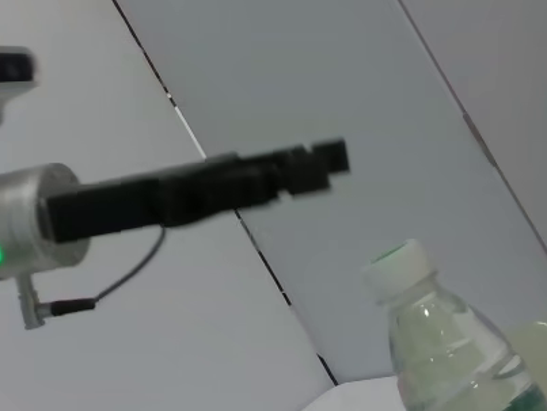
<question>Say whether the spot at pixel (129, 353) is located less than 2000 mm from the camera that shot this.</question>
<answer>yes</answer>
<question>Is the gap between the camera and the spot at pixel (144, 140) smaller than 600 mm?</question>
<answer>no</answer>
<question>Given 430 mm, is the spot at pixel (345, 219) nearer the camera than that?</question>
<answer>no</answer>
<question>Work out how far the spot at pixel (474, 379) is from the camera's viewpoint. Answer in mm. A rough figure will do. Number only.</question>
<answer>375</answer>
